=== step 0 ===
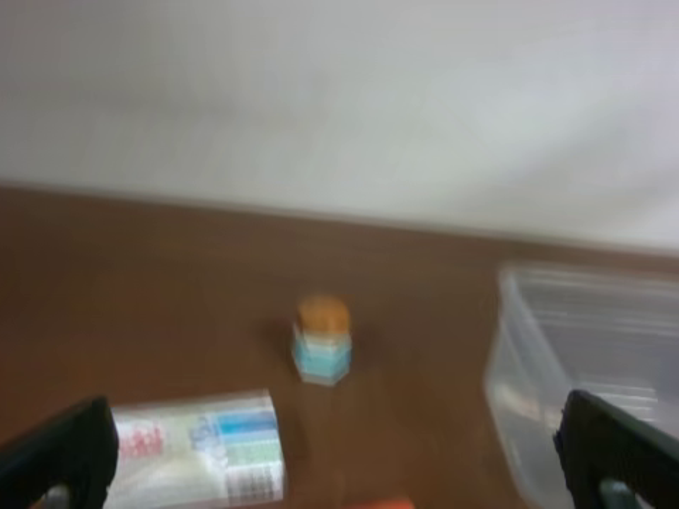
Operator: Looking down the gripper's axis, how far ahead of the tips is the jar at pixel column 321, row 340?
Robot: 206 mm
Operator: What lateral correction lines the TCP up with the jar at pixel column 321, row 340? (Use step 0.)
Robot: left 15 mm
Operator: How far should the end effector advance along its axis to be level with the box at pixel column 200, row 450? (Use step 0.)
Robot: 116 mm
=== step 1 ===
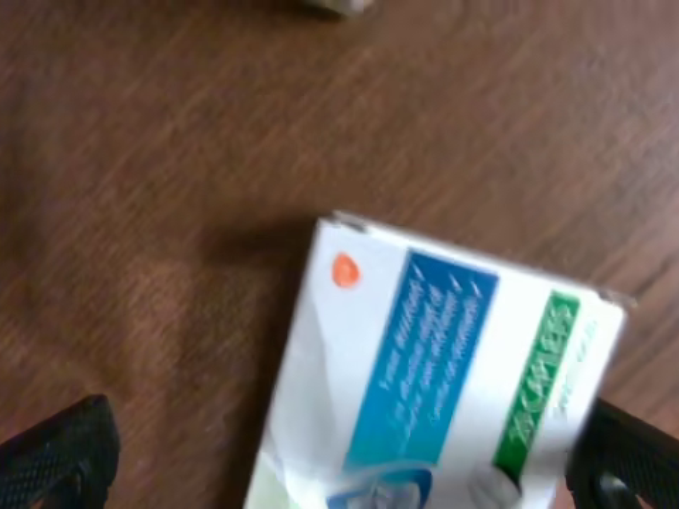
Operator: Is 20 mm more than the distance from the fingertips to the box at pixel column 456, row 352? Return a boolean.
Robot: false
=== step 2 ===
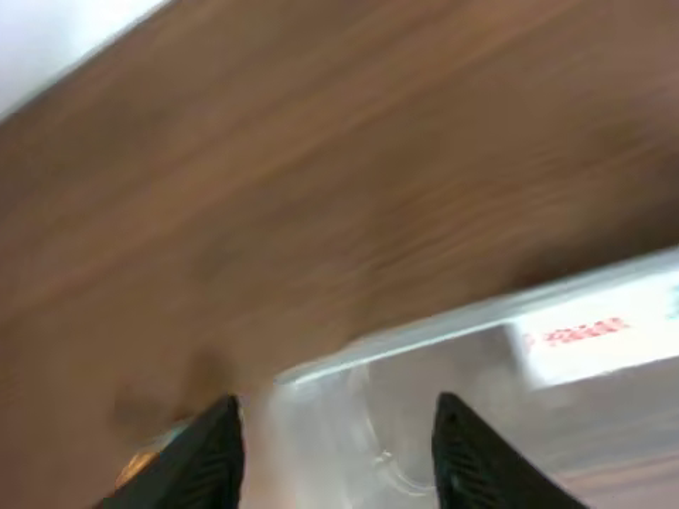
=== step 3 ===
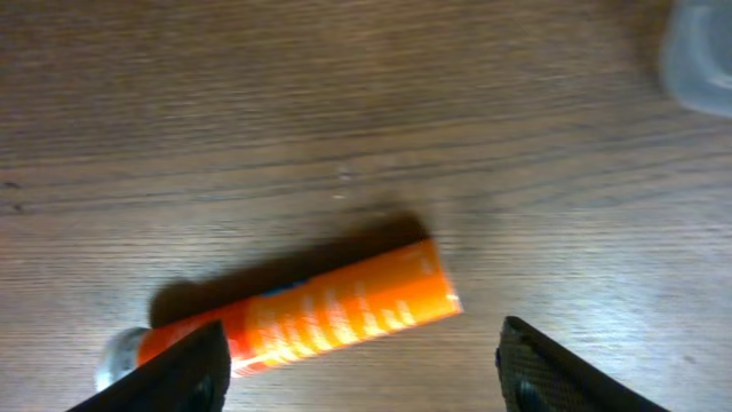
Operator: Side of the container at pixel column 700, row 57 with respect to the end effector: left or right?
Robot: right
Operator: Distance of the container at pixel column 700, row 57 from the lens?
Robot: 118 mm
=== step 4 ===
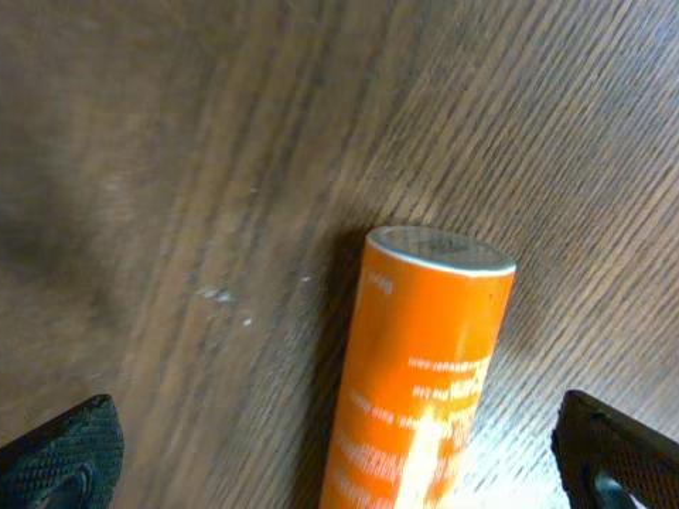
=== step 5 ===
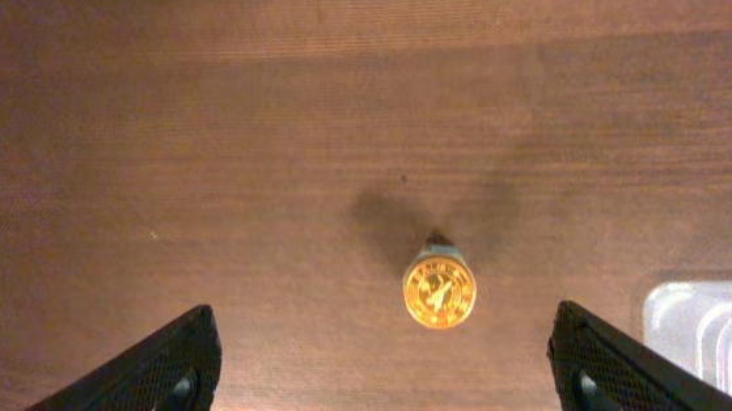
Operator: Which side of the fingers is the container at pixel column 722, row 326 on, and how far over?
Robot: right 206 mm
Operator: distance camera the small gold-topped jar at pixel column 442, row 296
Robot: 231 mm
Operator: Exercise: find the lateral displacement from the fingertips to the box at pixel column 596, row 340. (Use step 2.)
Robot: right 135 mm
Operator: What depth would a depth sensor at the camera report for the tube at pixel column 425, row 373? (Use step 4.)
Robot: 79 mm
